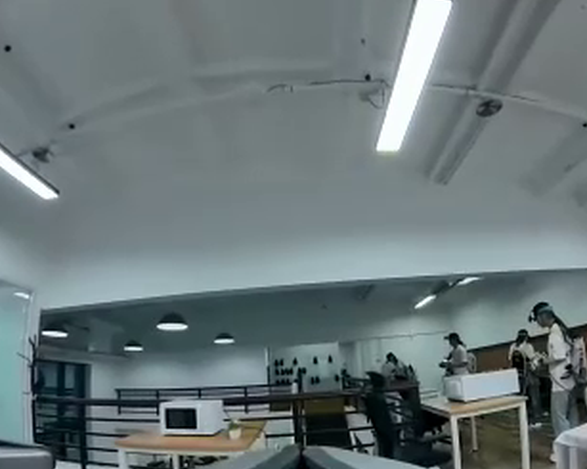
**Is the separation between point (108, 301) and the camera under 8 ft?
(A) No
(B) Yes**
A

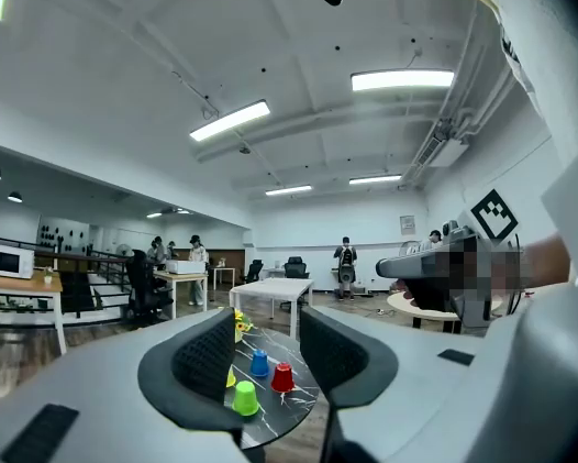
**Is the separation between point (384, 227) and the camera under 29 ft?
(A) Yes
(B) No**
A

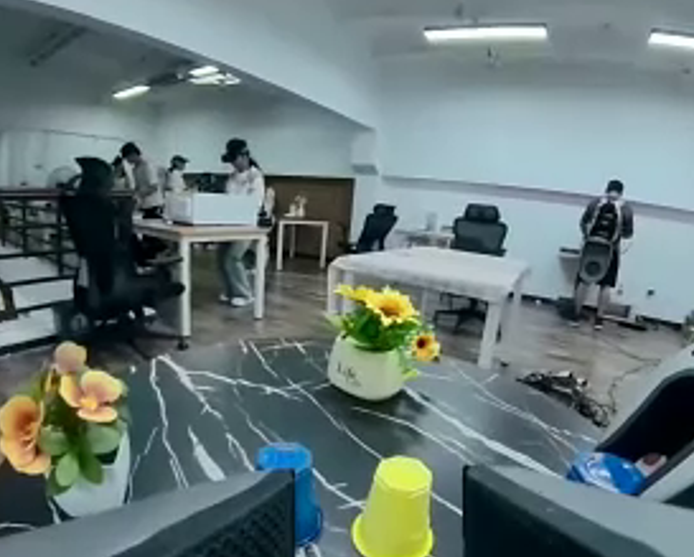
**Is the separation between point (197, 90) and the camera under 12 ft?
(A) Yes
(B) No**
B

